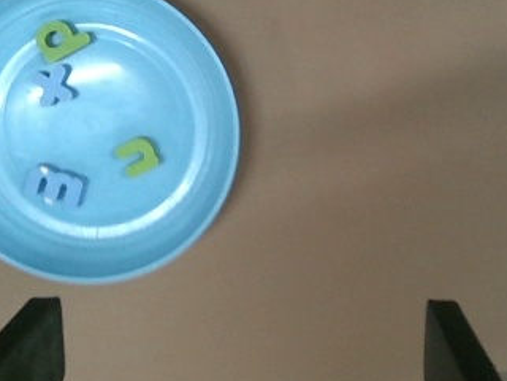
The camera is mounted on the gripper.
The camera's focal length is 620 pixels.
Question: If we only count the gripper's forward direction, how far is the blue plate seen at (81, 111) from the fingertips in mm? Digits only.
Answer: 251

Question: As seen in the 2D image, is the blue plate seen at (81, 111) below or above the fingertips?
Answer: above

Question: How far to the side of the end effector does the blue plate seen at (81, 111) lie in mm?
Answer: 125 to the left

